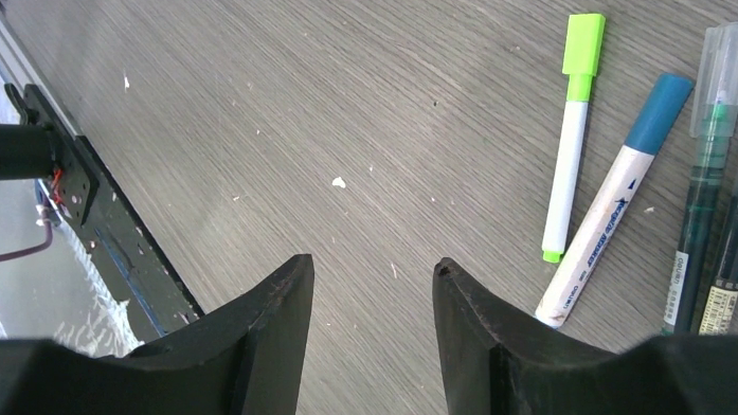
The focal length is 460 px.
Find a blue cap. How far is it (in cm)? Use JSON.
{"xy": [672, 88], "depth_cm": 17.3}
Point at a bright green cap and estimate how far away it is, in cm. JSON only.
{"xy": [585, 23], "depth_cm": 18.5}
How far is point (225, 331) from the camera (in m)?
0.086
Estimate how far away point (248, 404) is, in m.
0.078
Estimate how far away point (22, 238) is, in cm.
64.7
